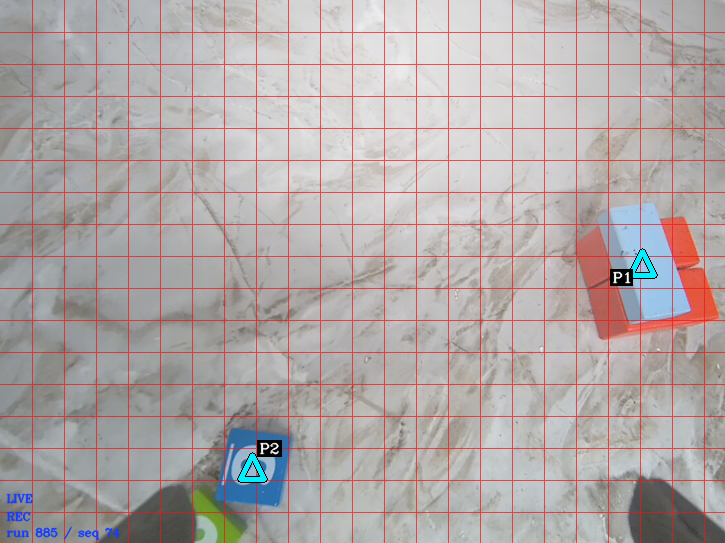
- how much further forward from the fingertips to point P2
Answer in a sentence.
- Along where the gripper points, the separation between its tips and point P2 is 8.9 centimetres.
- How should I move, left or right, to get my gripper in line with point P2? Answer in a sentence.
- Relative to the gripper, point P2 is on the left.
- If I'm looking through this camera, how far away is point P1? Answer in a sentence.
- From where the picture was taken, point P1 is about 24.4 centimetres away.
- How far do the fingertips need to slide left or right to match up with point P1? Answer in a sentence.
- The side-to-side move that centers the gripper on point P1 is 12.7 centimetres to the right.
